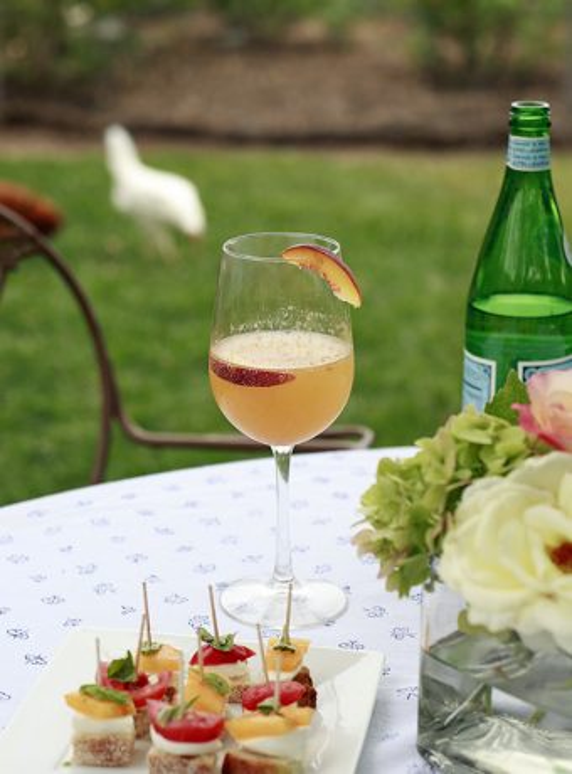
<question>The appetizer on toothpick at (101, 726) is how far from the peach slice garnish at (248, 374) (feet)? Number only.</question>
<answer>0.9</answer>
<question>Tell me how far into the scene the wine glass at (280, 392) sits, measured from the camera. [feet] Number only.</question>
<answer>4.5</answer>
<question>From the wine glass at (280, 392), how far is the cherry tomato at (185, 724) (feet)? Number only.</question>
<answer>0.9</answer>
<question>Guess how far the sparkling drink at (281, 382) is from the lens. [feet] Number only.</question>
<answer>4.5</answer>
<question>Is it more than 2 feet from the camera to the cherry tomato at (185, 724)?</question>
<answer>Yes</answer>
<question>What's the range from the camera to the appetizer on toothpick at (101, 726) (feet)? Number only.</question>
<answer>3.8</answer>
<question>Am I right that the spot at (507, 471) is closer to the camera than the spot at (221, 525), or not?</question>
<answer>Yes</answer>
